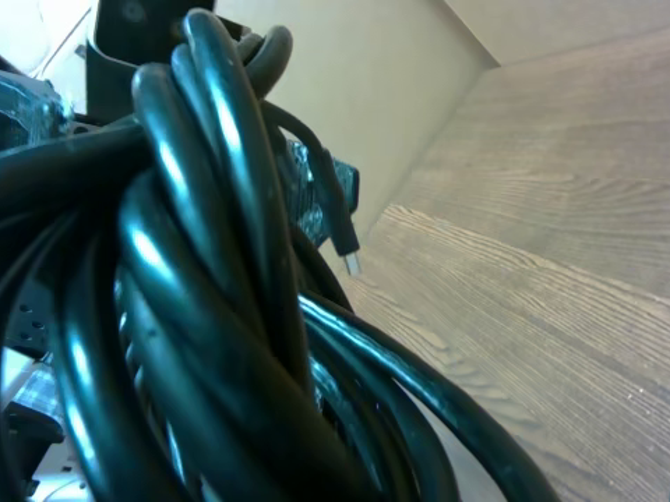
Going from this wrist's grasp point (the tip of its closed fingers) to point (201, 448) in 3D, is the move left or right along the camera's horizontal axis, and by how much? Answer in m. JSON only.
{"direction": "left", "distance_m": 0.025}

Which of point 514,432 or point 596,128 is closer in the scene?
point 514,432

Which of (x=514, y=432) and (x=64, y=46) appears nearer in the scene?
(x=514, y=432)

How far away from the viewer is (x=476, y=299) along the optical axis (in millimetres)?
606

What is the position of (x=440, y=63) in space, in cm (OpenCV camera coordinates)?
(24.1, -42.7, 101.2)

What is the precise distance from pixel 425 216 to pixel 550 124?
269mm

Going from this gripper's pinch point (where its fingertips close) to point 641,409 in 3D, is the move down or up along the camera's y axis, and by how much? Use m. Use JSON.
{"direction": "down", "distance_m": 0.098}

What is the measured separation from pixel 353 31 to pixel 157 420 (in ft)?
3.277

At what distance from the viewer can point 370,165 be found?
1016mm

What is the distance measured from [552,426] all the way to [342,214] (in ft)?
1.213

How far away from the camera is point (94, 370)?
2.94 inches

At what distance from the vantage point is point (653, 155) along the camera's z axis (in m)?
0.494

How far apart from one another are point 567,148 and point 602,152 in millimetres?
67

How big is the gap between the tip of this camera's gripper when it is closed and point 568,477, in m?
0.383

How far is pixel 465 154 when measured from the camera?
86.1 cm

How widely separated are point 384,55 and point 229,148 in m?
0.989

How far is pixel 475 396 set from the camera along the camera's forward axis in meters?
0.513

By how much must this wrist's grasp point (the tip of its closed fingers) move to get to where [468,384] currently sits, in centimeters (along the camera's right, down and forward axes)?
(15.5, 12.5, 43.9)

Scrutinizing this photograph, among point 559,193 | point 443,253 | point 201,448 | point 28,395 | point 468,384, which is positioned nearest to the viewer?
point 201,448

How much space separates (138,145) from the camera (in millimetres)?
84

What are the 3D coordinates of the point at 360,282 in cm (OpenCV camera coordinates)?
(5.4, 6.4, 92.2)

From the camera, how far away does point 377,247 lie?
0.948 metres

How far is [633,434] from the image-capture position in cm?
35.7

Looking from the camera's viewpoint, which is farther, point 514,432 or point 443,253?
point 443,253

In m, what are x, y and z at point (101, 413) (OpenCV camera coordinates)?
(-0.036, 0.025, 0.072)

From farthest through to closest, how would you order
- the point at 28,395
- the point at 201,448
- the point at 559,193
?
the point at 559,193
the point at 28,395
the point at 201,448
